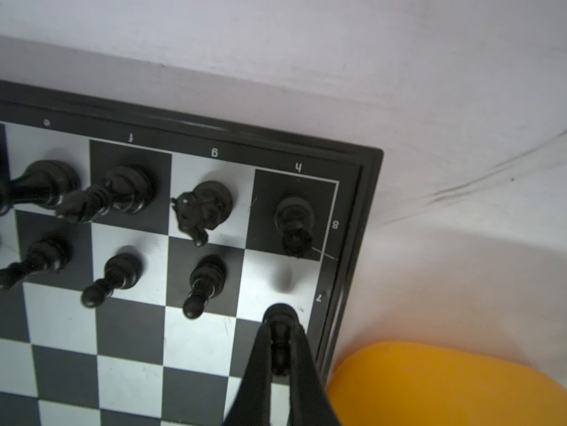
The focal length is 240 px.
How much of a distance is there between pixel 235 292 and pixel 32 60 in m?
0.14

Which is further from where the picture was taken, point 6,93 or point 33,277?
point 33,277

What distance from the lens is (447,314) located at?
0.14 metres

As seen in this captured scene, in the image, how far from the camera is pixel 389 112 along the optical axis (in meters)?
0.11

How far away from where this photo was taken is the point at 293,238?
0.08m

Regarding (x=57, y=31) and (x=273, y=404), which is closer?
(x=57, y=31)

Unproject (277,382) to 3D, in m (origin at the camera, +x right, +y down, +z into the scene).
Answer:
(-0.003, 0.086, 0.133)

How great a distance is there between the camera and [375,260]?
0.440ft

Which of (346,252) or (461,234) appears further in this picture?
(461,234)

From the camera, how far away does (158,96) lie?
0.363 ft

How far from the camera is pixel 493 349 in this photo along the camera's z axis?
14.9cm

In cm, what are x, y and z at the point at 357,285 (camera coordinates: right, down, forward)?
(4.2, 3.8, 13.8)

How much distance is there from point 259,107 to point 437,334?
0.518 feet

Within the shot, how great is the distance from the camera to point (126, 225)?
0.11 meters

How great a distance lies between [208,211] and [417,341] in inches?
5.67

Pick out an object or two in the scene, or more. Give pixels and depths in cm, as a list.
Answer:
- tiny black plastic pawn (280, 313): 9.7 cm
- flat black-and-silver checked chessboard (131, 332): 12.4 cm

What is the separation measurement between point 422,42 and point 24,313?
0.23m

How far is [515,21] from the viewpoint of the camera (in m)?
0.10
